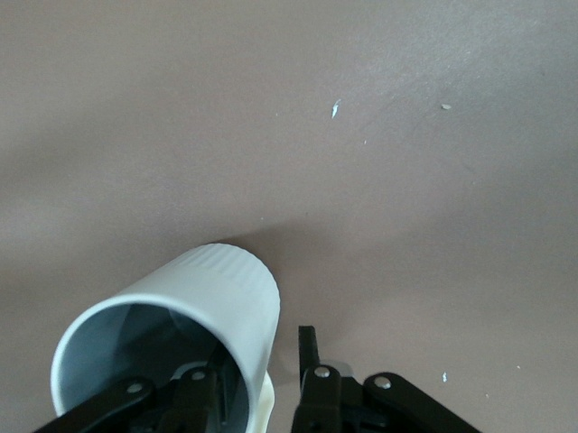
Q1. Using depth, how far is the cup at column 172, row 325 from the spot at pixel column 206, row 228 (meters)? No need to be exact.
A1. Looks like 0.06 m.

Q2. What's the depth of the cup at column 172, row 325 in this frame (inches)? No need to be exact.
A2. Maybe 8 in.

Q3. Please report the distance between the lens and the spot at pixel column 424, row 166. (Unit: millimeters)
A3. 203 mm.

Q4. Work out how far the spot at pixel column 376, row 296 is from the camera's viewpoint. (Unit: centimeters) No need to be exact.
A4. 22 cm, roughly.

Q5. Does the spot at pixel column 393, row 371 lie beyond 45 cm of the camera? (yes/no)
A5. No

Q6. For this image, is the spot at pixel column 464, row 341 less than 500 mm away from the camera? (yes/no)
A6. Yes

